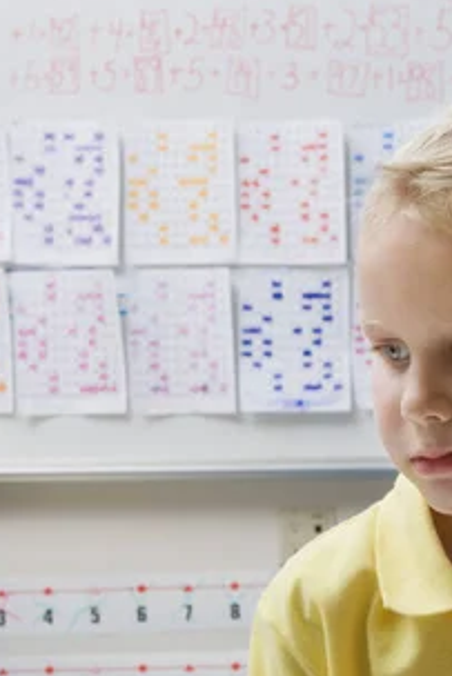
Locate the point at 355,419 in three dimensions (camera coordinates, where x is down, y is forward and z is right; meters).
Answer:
(0.12, 2.36, 0.20)

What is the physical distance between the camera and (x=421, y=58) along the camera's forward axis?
2391mm

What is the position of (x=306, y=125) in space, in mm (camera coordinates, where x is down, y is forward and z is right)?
(-322, 2378, 122)

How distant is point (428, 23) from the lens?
7.85ft

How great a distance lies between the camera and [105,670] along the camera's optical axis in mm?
2346

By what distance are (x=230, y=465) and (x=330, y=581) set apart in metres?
1.34

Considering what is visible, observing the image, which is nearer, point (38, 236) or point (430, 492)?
point (430, 492)

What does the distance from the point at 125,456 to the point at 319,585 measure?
1.35 meters

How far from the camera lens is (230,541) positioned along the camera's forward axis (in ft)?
7.78

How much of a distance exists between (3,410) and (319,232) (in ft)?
1.79

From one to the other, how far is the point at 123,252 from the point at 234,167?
0.69 ft

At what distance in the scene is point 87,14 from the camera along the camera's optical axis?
7.82 ft

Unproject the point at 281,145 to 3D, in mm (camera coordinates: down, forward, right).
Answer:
(-292, 2378, 85)

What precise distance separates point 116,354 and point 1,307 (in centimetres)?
19

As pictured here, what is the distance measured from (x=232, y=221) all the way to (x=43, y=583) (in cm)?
62

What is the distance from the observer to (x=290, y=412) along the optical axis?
236 centimetres

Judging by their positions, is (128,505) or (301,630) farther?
(128,505)

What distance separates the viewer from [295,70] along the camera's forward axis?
2.39 meters

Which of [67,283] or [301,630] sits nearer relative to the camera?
[301,630]

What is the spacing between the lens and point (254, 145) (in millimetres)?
2381

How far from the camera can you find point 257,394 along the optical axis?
2355 millimetres
